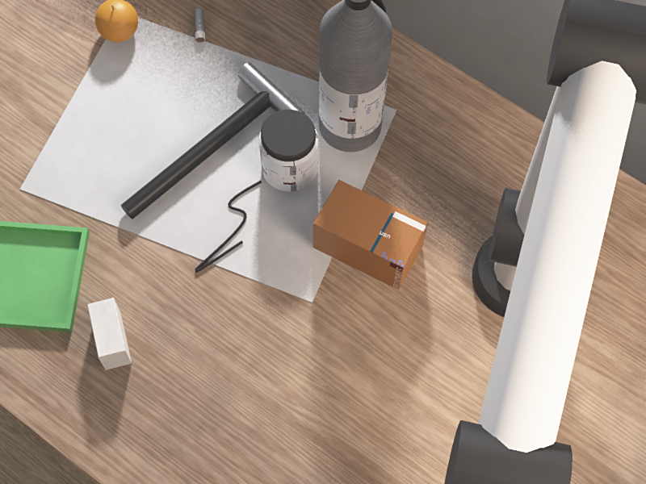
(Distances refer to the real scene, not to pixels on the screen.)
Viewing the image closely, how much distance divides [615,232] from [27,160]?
80.7 cm

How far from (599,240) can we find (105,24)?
2.783 feet

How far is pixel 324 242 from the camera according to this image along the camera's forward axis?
4.789 ft

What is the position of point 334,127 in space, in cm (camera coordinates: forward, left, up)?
(150.3, -1.6, 15.3)

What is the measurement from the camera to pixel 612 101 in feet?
3.343

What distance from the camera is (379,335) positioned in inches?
57.13

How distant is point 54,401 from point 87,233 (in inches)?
8.96

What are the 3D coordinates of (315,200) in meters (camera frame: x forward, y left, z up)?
(1.524, 0.010, 0.056)

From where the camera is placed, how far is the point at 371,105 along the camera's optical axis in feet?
4.754

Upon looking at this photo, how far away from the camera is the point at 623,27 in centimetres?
102.0

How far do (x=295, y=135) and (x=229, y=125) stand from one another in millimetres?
132

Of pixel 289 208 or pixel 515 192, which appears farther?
pixel 289 208

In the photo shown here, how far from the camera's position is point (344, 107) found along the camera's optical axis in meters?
1.444

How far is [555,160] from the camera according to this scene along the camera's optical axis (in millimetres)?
1021

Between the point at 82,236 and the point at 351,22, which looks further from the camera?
the point at 82,236

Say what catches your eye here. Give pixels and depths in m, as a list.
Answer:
- jar (288, 150): 1.440 m

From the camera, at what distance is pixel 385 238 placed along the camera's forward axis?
1416mm

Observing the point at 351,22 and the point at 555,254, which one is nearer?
the point at 555,254
